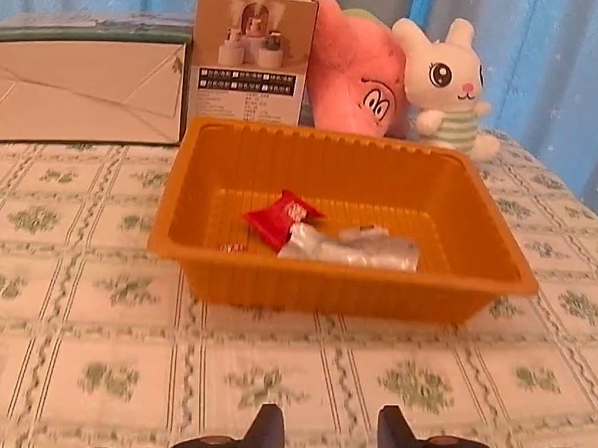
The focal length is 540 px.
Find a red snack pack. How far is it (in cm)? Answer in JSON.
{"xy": [274, 220], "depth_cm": 45.0}
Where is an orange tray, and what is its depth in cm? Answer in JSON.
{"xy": [426, 194], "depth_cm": 52.9}
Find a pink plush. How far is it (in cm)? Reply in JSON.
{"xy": [358, 58], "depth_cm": 59.8}
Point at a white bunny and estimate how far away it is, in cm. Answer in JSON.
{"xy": [442, 71], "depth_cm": 58.5}
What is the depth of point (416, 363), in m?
0.379
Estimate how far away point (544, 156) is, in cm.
93.7
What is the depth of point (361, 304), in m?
0.388
